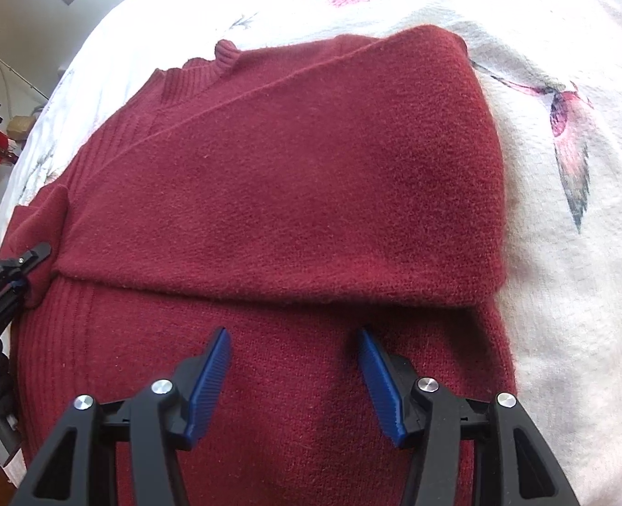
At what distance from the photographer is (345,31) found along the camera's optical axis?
185 millimetres

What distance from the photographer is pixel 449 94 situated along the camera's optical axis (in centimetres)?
10.9

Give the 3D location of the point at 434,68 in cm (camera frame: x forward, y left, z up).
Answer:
(11.6, -6.7, 9.8)

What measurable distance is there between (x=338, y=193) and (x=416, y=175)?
37 mm

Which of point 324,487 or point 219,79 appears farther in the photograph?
point 219,79

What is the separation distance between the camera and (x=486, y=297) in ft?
0.293

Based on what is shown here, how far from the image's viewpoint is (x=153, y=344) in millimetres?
130

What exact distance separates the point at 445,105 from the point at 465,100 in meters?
0.012

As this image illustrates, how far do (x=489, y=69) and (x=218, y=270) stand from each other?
0.212 metres

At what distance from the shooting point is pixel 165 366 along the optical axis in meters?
0.123

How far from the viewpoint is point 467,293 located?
0.298 ft

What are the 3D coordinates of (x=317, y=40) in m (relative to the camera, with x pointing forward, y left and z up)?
(0.191, -0.009, 0.182)

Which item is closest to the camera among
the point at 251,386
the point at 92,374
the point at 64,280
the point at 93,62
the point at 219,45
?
the point at 251,386

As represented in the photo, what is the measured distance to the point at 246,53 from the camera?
0.195m

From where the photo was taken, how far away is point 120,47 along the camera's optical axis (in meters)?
0.419

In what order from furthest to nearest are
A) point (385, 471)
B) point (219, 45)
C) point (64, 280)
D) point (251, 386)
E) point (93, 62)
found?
point (93, 62) > point (219, 45) > point (64, 280) > point (251, 386) > point (385, 471)

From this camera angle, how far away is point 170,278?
0.455 feet

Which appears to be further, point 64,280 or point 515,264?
point 64,280

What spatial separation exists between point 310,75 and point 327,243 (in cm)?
11.5

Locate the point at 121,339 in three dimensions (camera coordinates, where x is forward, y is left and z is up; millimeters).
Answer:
(136, 114, -52)

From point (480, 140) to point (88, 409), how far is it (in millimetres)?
176

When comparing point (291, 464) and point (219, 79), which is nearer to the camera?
point (291, 464)

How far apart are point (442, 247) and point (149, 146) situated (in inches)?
8.90
